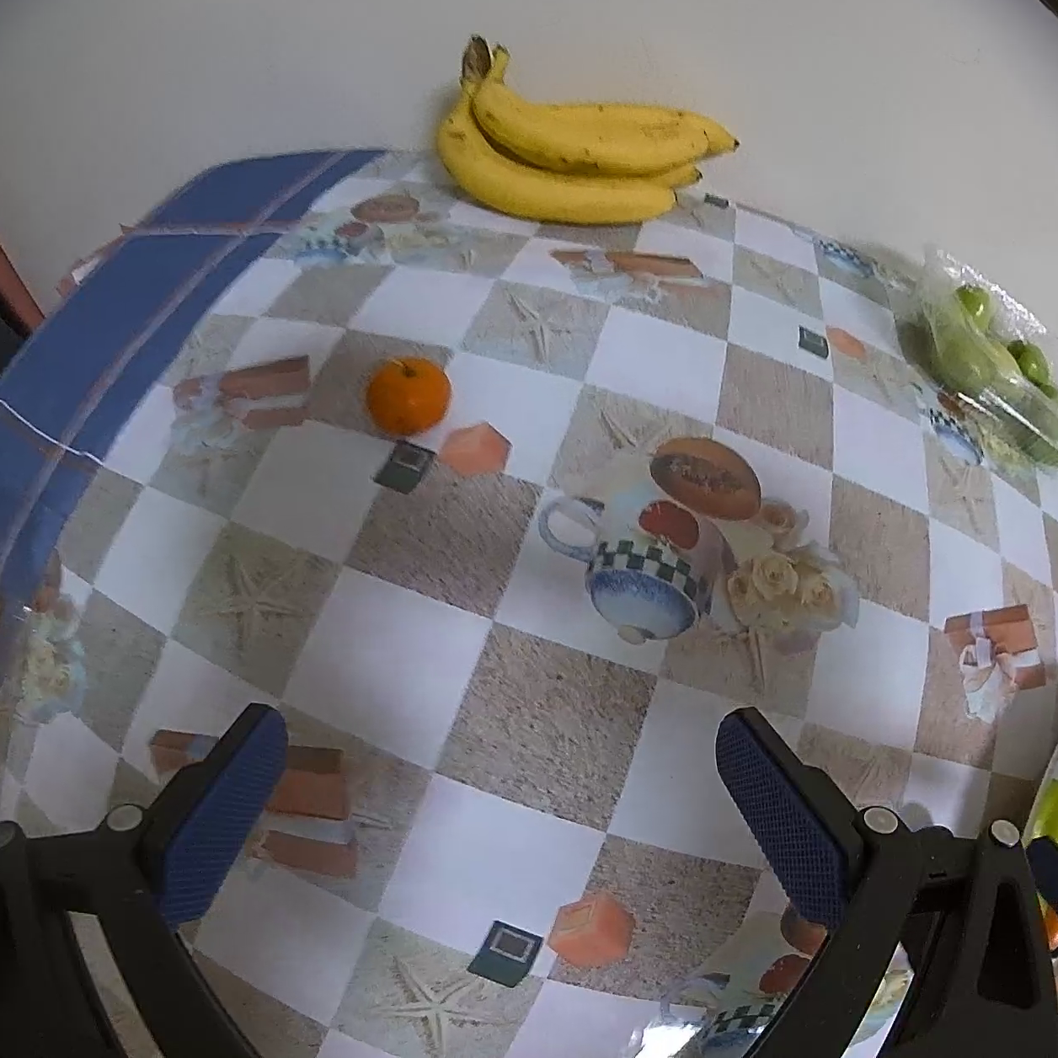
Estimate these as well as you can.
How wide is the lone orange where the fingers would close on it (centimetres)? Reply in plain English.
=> It measures about 3.9 cm.
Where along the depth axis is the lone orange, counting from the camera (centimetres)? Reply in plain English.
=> 21.0 cm or so.
